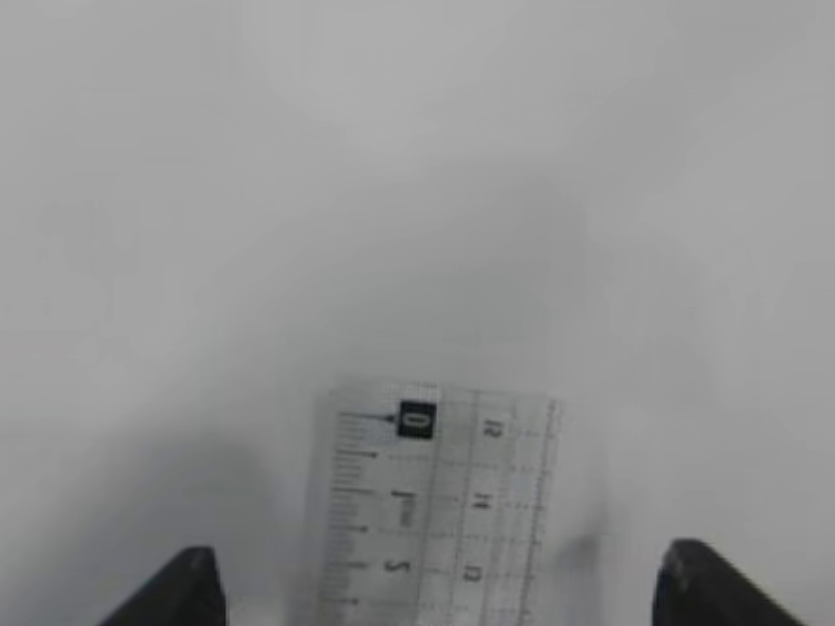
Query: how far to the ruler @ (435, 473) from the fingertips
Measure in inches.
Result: 0.7
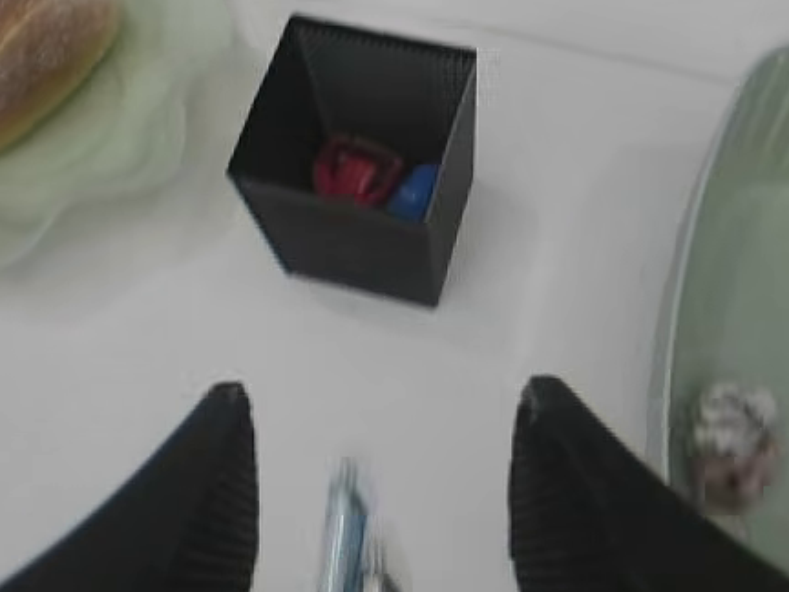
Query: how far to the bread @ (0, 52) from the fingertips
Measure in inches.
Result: 13.4
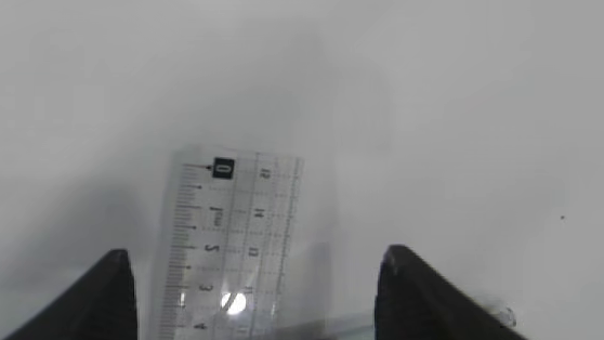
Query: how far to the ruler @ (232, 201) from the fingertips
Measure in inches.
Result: 0.9
